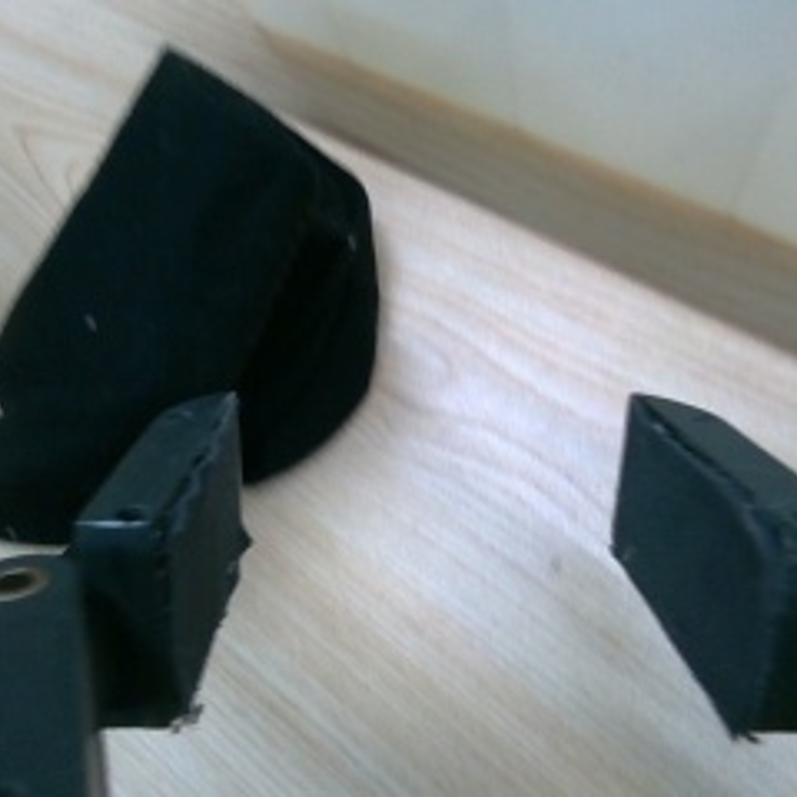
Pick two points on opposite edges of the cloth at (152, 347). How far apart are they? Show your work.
Real span: about 6.9 cm
Edges: (34, 277), (316, 444)
Span in pixels = sqrt((316 - 34)^2 + (444 - 277)^2) = 328 px
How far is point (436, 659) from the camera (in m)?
0.145
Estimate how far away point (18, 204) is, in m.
0.222
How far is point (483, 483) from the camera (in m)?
0.158
